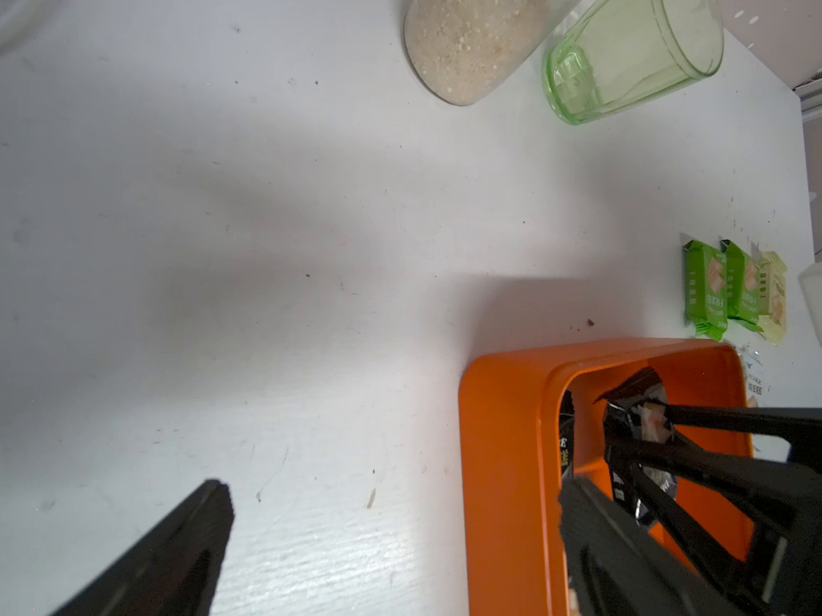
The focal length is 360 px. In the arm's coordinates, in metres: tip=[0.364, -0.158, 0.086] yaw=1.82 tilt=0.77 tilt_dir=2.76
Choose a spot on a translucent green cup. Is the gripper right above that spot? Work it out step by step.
Translucent green cup: at (643, 44)
Going straight down, the gripper lands at: (316, 432)
Gap right in the picture ≈ 0.153 m
Gap up in the picture ≈ 0.185 m
Picture right, in the arm's axes = (cos(yaw), sin(yaw)) = (cos(1.82), sin(1.82)) = (-0.247, 0.969)
Picture up, in the arm's axes = (-sin(yaw), cos(yaw)) = (-0.969, -0.247)
Move = gap right × picture right + gap up × picture up = 0.153 × (-0.247, 0.969) + 0.185 × (-0.969, -0.247) = (-0.217, 0.103) m
New position = tip + move = (0.364, -0.158) + (-0.217, 0.103) = (0.147, -0.055) m
Length of the move = √((-0.217)² + 0.103²) = 0.240 m
Lined up (within 0.02 m)? 0.240 ≥ 0.02, so no
